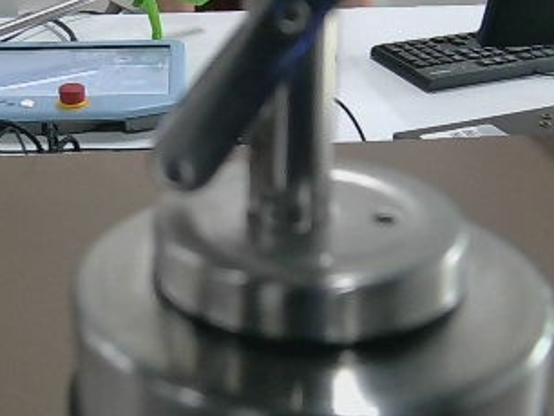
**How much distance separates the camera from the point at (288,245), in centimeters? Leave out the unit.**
18.1

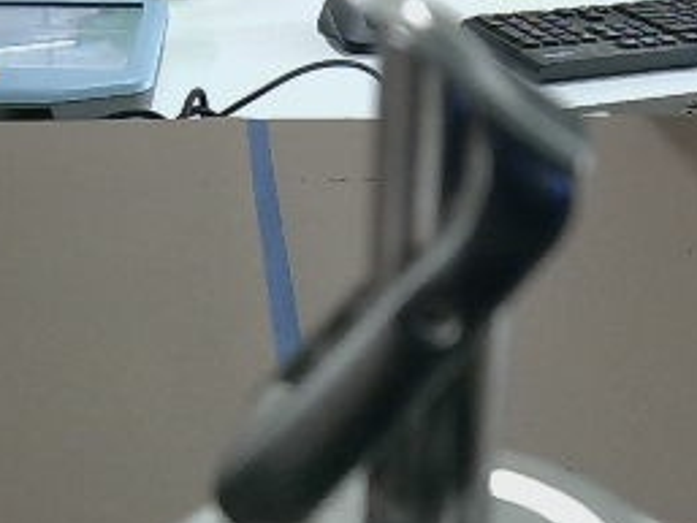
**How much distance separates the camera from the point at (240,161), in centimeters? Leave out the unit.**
59.1

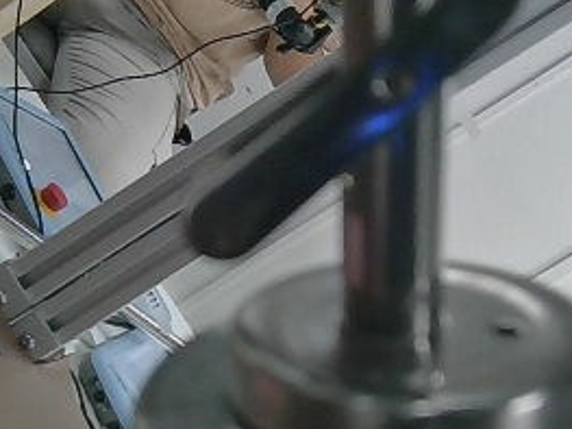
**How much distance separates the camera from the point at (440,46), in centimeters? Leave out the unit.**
16.7

